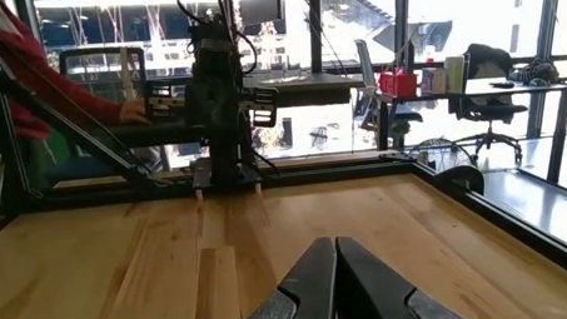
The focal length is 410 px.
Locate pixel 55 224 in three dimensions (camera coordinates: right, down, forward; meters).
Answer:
(-0.368, 0.106, 0.659)

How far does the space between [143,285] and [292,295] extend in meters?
0.441

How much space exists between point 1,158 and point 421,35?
11.460ft

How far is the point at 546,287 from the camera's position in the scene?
1.327 ft

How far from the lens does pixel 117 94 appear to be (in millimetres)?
2539

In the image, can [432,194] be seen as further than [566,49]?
No

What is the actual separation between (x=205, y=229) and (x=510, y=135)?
3.822m

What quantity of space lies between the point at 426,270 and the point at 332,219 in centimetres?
18.3

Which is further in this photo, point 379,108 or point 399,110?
point 399,110

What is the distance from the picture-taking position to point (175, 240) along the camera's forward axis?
22.41 inches

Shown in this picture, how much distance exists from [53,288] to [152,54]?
3048mm

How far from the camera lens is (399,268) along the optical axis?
18.09 inches

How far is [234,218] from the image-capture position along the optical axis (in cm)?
63.7

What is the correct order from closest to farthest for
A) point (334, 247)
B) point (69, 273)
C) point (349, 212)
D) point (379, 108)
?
point (334, 247) < point (69, 273) < point (349, 212) < point (379, 108)

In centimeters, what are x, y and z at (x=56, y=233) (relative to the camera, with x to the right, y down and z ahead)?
(-34.4, 11.3, 61.9)

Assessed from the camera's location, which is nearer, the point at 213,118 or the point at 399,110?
the point at 213,118

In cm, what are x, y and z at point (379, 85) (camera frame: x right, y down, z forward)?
(62.5, -47.5, 261.9)

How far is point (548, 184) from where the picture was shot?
9.938 feet

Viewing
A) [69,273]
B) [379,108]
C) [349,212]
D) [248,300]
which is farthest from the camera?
[379,108]

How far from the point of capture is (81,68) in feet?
8.094

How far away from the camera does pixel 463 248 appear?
0.496m

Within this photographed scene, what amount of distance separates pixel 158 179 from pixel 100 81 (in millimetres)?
1999

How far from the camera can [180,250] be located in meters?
0.542
